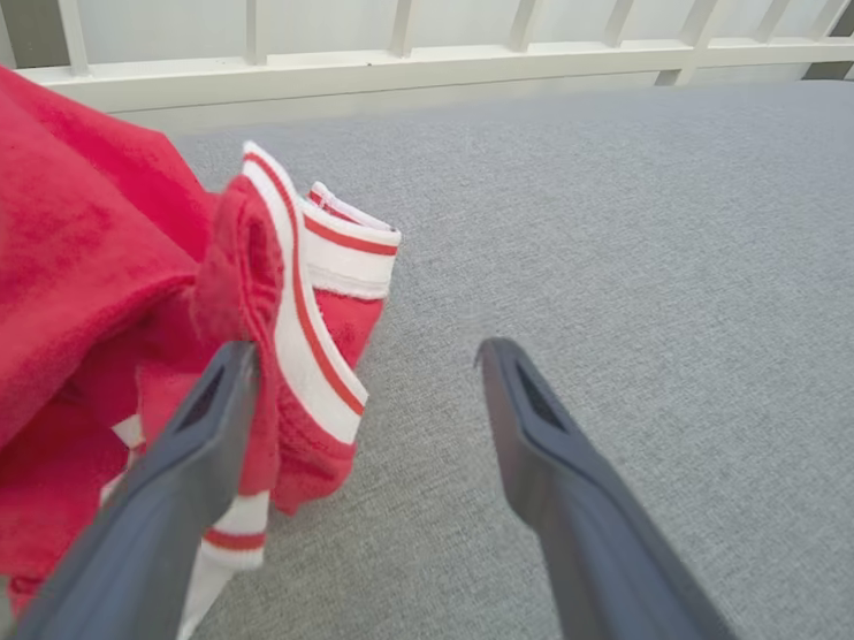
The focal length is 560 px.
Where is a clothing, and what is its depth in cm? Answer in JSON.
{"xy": [2, 280], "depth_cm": 14.3}
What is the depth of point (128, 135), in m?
0.178
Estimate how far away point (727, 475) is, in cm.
19.3
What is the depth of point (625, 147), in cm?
35.5
